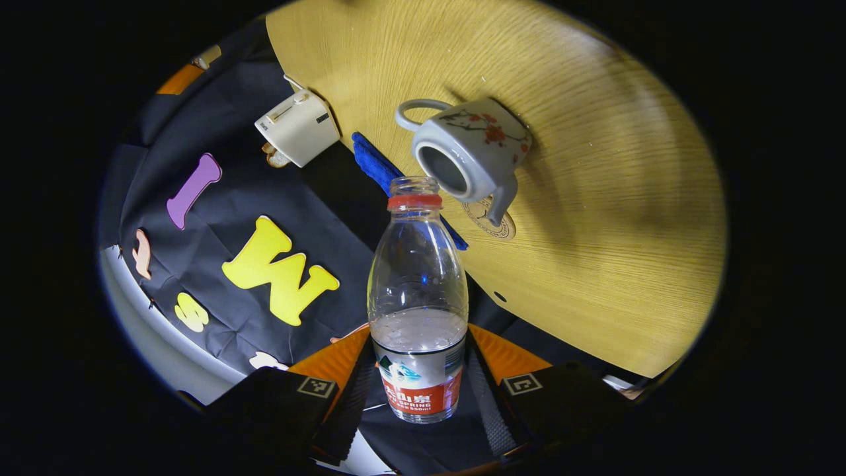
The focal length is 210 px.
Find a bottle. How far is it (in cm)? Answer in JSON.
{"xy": [418, 281], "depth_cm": 9.2}
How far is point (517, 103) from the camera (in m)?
0.120
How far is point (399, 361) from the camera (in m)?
0.087
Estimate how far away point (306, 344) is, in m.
0.646
